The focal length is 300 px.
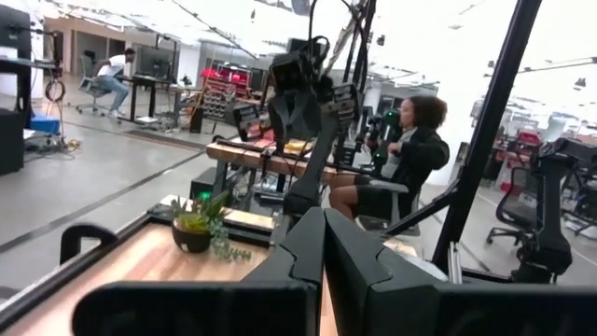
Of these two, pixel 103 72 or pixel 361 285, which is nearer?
pixel 361 285

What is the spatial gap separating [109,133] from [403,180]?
473.9 centimetres

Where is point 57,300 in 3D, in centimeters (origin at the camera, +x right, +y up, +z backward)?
(-37.2, -19.8, -45.7)

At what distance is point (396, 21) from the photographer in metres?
4.361

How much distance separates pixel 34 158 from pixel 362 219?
3592 millimetres

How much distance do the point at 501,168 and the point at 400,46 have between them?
2.806 m

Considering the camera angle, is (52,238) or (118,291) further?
(52,238)

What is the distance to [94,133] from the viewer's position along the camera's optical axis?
465.7cm

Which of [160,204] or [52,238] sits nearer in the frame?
[160,204]

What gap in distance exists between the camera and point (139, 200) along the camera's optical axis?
9.252 ft

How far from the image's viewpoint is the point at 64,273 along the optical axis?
496 mm

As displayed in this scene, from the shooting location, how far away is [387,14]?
169.58 inches

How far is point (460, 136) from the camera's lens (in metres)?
4.467

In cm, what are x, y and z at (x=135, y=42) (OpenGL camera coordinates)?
(-279.7, 217.4, -508.3)

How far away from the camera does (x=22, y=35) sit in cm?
336.1

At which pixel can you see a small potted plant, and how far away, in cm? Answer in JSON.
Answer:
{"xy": [194, 227], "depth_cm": 63.0}

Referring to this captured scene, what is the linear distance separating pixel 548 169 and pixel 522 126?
469.9 cm

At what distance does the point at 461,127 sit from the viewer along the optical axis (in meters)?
4.444
